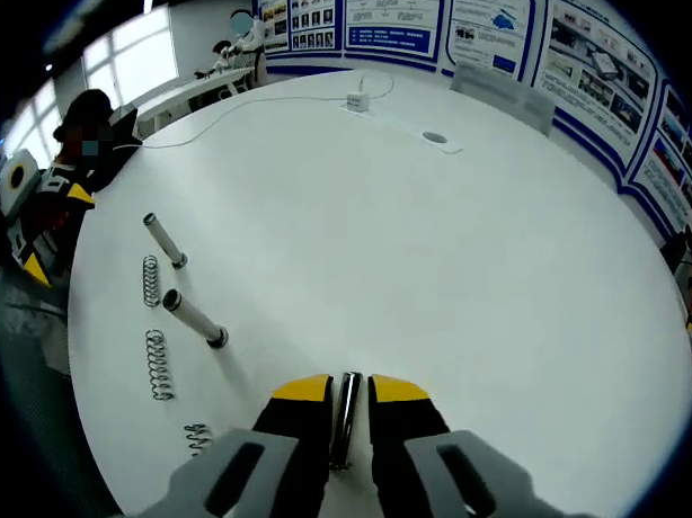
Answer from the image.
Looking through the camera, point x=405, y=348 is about 0.14 metres away.
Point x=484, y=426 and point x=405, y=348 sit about 0.08 metres from each other.
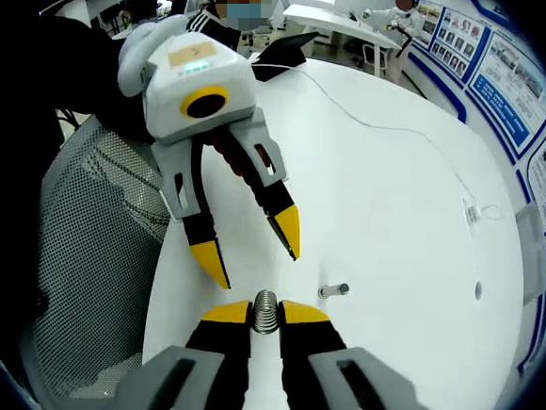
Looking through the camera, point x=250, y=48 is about 2.04 metres away.
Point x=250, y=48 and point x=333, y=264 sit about 2.84 metres from each other.
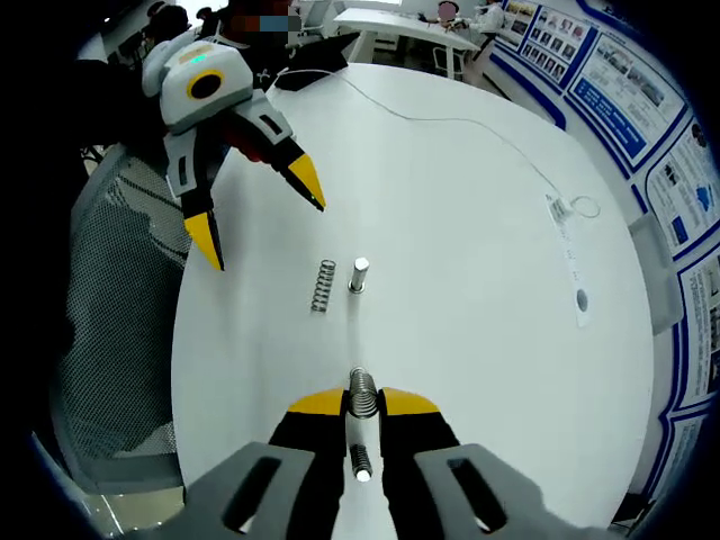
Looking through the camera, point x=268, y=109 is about 0.15 metres away.
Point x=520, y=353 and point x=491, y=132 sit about 0.45 metres from each other.
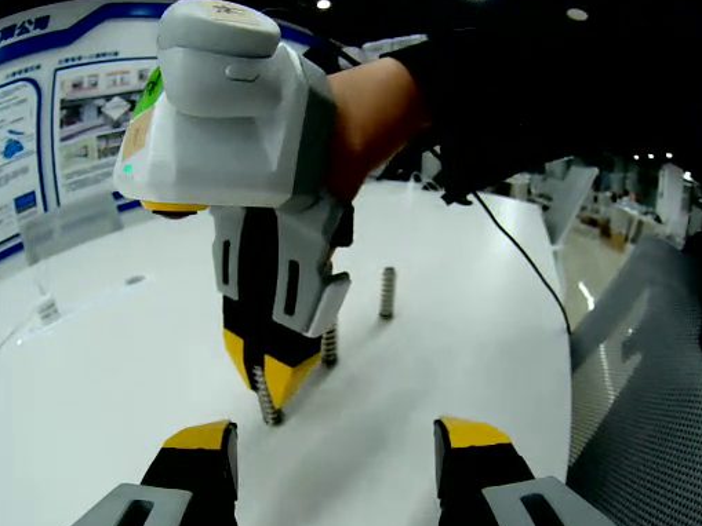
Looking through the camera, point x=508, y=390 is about 0.21 metres away.
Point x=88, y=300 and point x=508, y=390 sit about 0.57 metres from each other.
